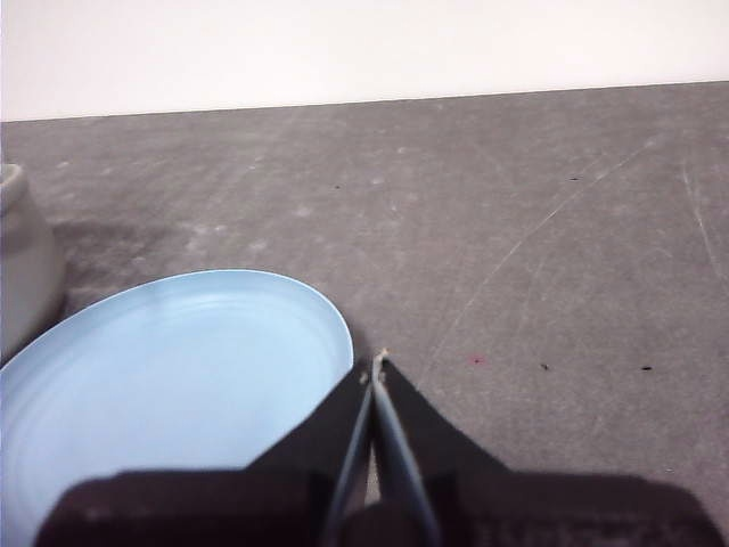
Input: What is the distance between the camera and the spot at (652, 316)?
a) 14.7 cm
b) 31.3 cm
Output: b) 31.3 cm
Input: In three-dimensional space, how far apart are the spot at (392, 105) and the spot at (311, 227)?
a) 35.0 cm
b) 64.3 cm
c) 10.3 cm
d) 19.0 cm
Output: a) 35.0 cm
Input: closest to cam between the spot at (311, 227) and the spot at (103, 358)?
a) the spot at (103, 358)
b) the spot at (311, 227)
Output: a) the spot at (103, 358)
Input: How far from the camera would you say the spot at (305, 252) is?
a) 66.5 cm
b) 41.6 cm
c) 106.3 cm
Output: b) 41.6 cm
